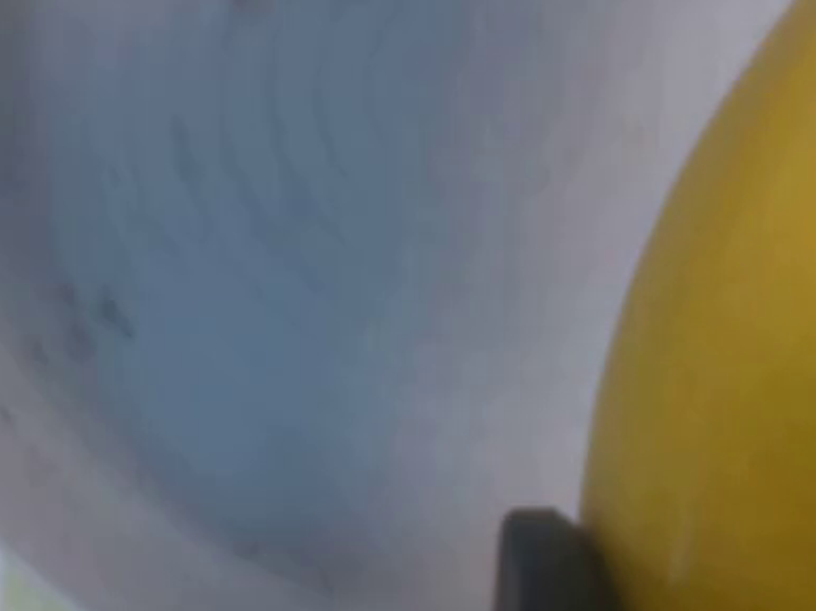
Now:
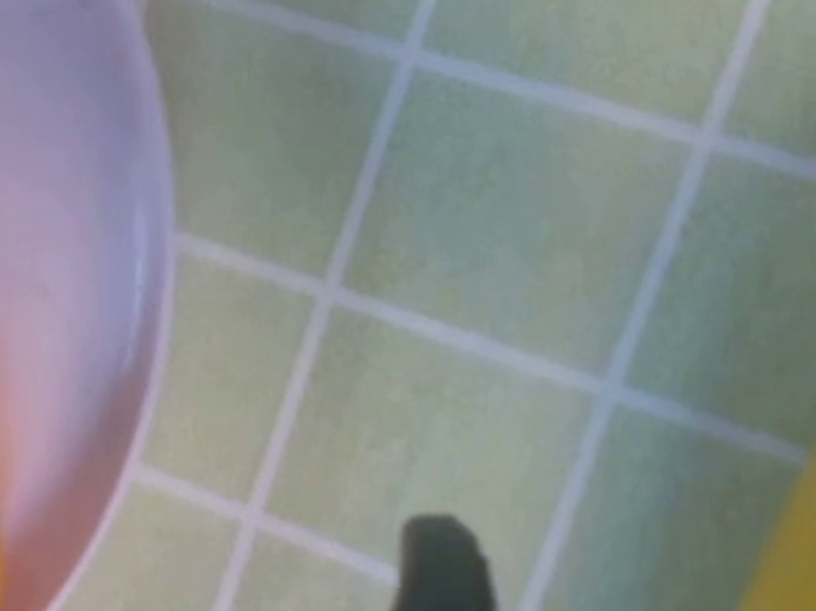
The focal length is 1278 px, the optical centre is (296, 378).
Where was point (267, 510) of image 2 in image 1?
out of view
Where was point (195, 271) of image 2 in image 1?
out of view
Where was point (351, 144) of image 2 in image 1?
out of view
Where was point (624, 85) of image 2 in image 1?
out of view
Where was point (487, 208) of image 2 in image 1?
out of view
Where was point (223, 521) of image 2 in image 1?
out of view
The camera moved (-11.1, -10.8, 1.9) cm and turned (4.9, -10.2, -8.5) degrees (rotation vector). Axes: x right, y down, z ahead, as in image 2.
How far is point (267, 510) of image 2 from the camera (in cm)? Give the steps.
In image 1: out of view, so can't triangulate
Estimated depth ≈ 22.6 cm
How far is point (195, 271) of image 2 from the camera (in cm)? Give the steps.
In image 1: out of view, so can't triangulate
Estimated depth ≈ 23.0 cm
